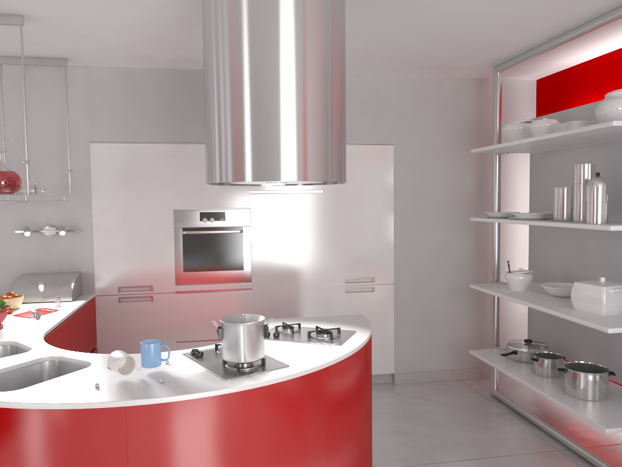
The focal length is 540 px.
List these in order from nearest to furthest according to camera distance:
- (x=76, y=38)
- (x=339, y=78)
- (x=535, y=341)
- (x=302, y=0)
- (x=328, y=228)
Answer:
(x=302, y=0)
(x=339, y=78)
(x=76, y=38)
(x=535, y=341)
(x=328, y=228)

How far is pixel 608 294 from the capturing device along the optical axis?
2.94m

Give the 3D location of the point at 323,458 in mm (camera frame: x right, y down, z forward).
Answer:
(53, 964, 2308)

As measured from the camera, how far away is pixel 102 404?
187 cm

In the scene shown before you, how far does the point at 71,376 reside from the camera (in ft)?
7.09

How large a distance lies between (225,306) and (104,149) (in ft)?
4.99

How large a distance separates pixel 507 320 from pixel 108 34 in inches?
153

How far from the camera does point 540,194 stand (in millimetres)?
4171

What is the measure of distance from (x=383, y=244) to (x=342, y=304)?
616mm

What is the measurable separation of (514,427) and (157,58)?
3.60m

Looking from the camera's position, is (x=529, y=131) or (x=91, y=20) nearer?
(x=91, y=20)

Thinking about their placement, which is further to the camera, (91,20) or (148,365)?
(91,20)

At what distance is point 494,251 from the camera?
4218 millimetres

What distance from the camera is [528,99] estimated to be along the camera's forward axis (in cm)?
469

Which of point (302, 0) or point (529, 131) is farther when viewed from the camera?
point (529, 131)

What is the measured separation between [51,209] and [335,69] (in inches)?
108

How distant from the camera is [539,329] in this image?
4.22 m

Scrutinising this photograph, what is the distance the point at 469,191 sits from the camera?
15.2 ft

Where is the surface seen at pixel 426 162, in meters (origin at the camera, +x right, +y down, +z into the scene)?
(0.97, -0.60, 4.55)

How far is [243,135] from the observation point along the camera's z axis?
2.19m

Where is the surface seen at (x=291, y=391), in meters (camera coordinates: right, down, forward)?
(-0.08, 0.63, 2.16)

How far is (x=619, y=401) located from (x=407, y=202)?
2.13 meters

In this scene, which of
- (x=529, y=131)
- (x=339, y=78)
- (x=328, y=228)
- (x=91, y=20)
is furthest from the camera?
(x=328, y=228)
